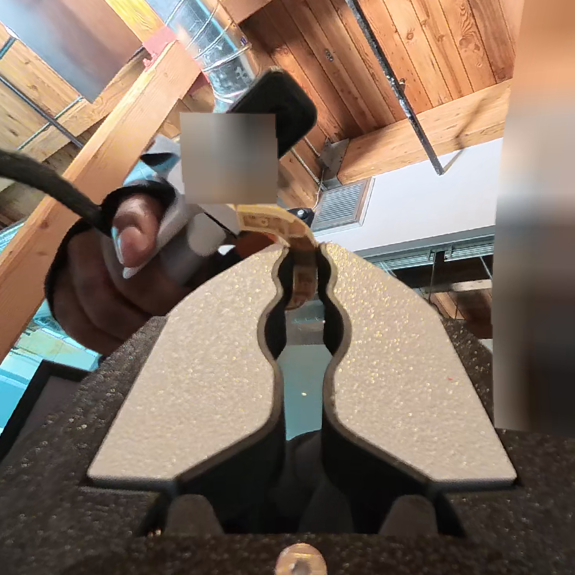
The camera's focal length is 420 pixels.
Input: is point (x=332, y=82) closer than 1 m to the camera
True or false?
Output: False.
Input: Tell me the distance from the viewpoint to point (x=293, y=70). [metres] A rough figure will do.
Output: The camera is 2.7 m from point (x=293, y=70).
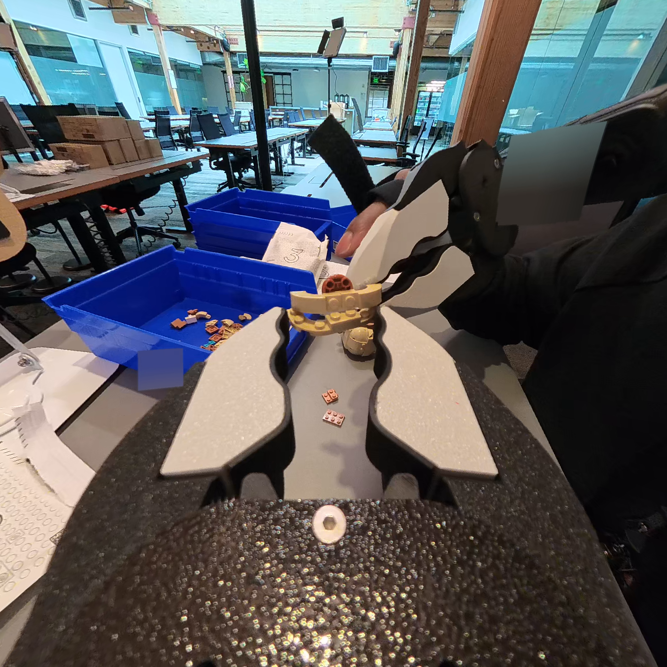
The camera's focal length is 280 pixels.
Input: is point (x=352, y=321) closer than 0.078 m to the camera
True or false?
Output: False.
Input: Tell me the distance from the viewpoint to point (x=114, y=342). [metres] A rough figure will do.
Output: The camera is 0.4 m from point (x=114, y=342).
